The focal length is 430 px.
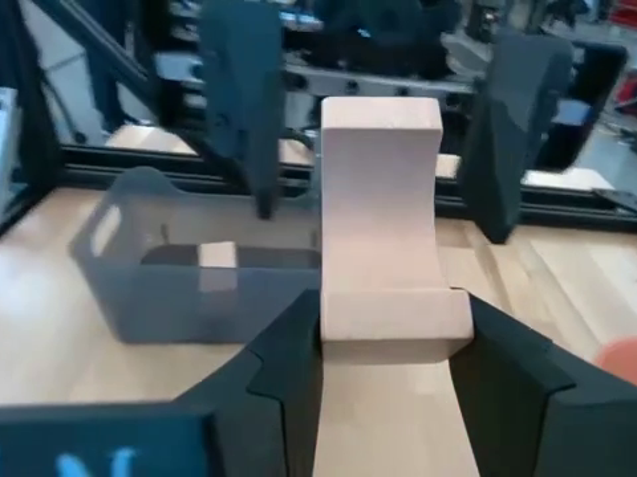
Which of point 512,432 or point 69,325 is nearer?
point 512,432

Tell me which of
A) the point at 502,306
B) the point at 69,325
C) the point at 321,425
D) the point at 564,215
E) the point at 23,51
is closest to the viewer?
the point at 321,425

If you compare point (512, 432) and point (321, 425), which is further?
point (321, 425)

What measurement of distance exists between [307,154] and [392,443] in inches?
15.91

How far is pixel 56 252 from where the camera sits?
16.23 inches

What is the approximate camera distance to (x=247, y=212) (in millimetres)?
416

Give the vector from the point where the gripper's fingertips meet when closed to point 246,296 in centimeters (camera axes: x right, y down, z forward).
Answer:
(-6.8, 2.2, 19.4)

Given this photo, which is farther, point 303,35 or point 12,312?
point 12,312

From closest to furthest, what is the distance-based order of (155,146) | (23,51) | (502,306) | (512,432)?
(512,432)
(502,306)
(23,51)
(155,146)

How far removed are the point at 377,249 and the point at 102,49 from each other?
1.395 ft

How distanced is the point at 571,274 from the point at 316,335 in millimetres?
446

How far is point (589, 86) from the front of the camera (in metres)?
0.178

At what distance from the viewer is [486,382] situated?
0.077 metres

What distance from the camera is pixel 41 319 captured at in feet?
1.134

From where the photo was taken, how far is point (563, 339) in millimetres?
362

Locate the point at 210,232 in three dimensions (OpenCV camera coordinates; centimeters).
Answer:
(-10.4, -0.6, 42.3)

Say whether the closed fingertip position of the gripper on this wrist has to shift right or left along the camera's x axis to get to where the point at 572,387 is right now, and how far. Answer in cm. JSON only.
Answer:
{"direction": "right", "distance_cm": 1.8}

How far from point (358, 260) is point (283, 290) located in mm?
208

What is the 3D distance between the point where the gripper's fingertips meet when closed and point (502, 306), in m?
0.325

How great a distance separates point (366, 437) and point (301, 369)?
0.239 meters

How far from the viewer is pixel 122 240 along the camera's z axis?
1.231 ft

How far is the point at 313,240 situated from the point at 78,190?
10.99 inches

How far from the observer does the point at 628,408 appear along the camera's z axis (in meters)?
0.044

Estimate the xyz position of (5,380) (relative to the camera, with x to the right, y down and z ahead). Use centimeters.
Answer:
(-20.8, 9.6, 30.1)

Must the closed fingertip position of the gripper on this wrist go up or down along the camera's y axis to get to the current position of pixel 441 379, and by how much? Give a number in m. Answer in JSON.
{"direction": "down", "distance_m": 0.090}

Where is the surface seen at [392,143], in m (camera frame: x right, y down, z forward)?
(0.017, -0.022, 0.099)

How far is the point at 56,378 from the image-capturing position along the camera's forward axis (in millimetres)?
304
